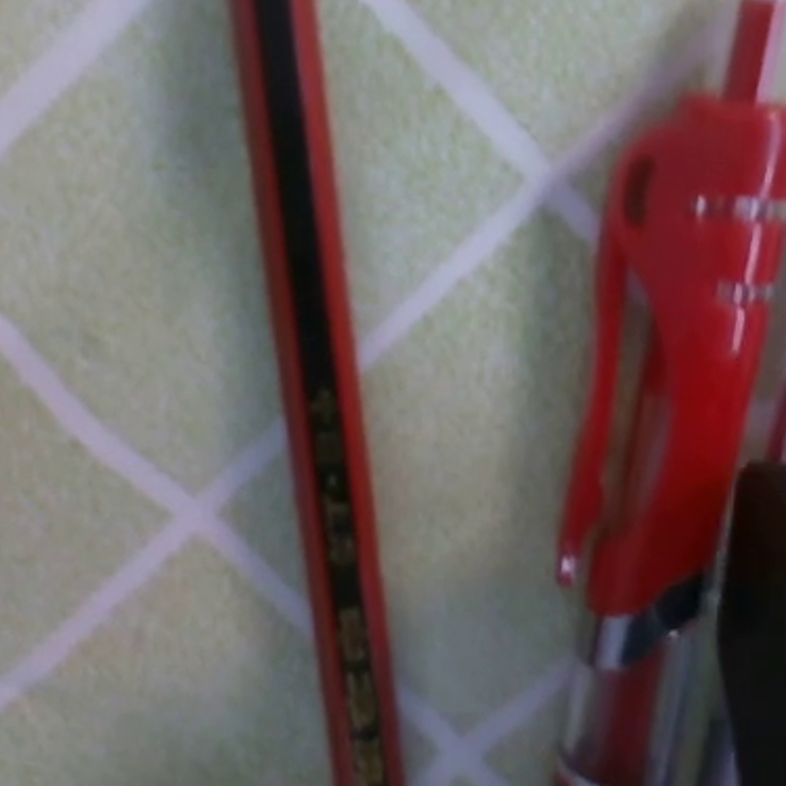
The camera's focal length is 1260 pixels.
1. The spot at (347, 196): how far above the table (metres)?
0.000
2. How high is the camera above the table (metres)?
0.117
